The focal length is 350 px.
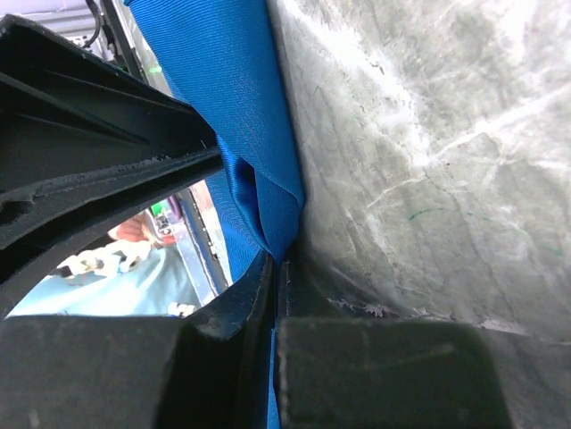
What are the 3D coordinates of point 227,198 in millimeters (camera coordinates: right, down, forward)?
(-31, -6, 165)

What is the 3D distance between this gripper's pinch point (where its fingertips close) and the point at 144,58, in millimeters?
277

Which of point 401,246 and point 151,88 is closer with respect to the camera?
point 401,246

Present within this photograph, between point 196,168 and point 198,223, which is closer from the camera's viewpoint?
point 196,168

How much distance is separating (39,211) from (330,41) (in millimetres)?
94

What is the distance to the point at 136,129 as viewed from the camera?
0.127m

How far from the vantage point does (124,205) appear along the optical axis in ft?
0.438

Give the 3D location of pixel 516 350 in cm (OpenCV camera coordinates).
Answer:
(4.2, 2.6, 6.5)

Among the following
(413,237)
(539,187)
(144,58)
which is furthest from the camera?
(144,58)

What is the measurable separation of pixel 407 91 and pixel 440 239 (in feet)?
0.099

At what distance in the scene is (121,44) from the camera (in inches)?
14.96

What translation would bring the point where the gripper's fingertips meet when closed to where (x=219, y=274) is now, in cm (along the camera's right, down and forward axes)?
(-7.4, 4.8, 22.9)

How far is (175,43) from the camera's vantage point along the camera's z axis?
0.109m

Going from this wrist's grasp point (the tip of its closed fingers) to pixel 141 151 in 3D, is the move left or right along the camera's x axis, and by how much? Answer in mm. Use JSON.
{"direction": "left", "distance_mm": 48}

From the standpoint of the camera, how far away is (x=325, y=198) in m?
0.109

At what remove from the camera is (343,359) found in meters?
0.031

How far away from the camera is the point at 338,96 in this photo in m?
0.086

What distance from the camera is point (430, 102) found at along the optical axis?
6.2 cm

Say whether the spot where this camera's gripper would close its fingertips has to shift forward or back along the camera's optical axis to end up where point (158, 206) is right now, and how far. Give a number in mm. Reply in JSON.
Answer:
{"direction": "forward", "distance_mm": 712}

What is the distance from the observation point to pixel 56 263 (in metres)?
0.129

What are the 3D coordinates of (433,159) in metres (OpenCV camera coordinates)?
(0.027, -0.010, 0.067)

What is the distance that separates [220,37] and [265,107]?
22 mm

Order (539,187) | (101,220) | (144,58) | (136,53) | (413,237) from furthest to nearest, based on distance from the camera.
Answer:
(136,53) → (144,58) → (101,220) → (413,237) → (539,187)

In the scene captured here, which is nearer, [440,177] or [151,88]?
[440,177]

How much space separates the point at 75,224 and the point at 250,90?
0.080 metres

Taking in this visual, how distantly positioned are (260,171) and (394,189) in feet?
0.151

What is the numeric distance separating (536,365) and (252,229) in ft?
0.303
